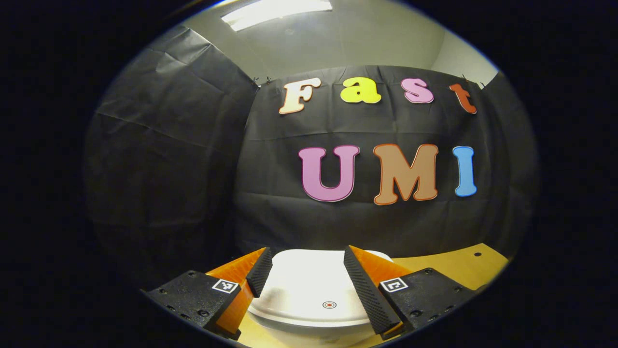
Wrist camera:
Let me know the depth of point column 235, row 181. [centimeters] roughly 86 cm
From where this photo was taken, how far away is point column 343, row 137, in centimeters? roughly 67 cm
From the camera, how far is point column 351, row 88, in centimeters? roughly 68 cm
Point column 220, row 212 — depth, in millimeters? roughly 703 mm
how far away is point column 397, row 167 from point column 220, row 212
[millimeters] roughly 897 mm
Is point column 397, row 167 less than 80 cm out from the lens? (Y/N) Y
